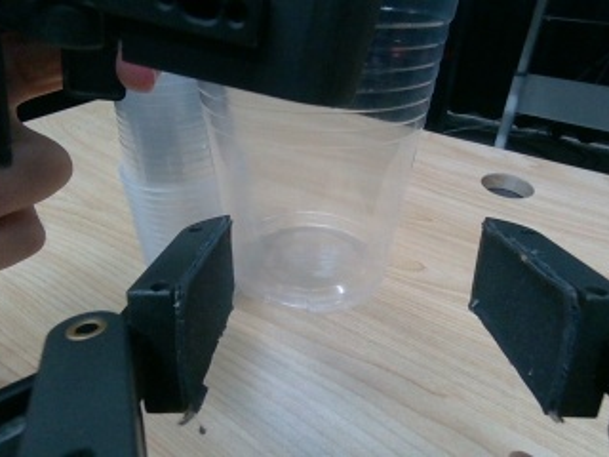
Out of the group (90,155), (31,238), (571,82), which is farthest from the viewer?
(571,82)

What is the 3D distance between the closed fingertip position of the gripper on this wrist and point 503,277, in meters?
0.043

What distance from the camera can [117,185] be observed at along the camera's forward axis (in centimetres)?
40.8

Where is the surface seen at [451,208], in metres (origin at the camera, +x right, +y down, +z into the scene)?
(0.135, -0.018, 0.375)

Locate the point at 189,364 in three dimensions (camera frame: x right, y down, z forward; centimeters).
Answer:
(-2.5, 2.9, 9.0)

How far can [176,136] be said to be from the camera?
0.693 feet

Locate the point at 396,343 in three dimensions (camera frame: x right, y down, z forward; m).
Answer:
(0.056, 0.070, 0.251)

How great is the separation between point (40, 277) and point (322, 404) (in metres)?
0.223

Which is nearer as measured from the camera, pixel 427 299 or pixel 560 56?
pixel 427 299

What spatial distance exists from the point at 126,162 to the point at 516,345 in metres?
0.204

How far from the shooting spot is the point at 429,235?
34.0 cm

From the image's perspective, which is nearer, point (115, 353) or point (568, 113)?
point (115, 353)

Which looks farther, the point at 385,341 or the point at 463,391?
the point at 385,341

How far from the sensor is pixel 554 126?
1.877m

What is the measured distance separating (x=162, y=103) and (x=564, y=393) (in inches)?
7.67

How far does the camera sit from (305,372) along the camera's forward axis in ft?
0.773

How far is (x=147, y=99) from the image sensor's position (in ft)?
0.655

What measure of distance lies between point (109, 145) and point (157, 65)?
0.476 m

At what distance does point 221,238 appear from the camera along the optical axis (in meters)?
0.109

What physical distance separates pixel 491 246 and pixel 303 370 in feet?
0.497

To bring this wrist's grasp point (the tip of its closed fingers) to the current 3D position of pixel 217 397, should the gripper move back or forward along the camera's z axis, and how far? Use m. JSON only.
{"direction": "forward", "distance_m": 0.110}

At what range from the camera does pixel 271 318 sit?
0.879 feet

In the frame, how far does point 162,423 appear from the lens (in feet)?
0.691

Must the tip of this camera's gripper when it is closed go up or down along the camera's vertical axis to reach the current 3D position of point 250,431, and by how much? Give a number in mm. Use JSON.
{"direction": "down", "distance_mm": 95}

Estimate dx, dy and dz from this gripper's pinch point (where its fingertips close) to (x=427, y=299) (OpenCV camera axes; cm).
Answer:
(7.3, 4.3, 16.9)

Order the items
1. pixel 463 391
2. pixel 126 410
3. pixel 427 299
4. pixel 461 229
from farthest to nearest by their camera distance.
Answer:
pixel 461 229 → pixel 427 299 → pixel 463 391 → pixel 126 410

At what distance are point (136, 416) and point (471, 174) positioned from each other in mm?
424
